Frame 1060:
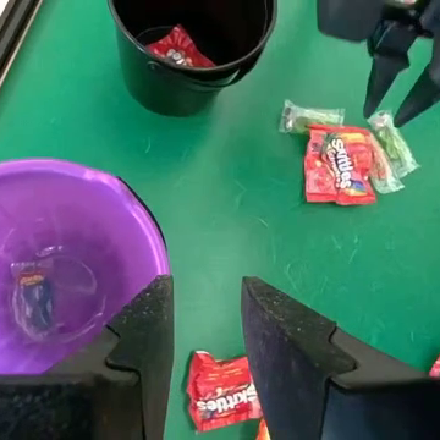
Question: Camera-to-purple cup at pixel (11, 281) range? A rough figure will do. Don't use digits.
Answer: Thirty-five centimetres.

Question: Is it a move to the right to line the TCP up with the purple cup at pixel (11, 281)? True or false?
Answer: False.

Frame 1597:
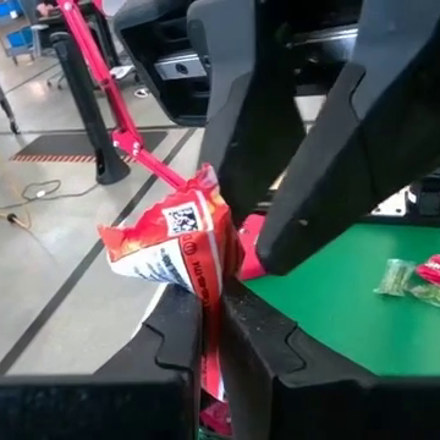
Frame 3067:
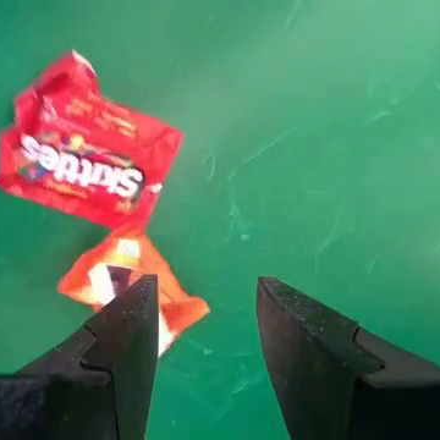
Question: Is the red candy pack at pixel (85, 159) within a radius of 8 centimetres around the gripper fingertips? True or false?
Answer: False.

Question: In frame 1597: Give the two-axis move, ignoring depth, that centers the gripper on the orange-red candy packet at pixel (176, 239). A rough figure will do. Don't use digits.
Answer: Left: one centimetre, then up: two centimetres.

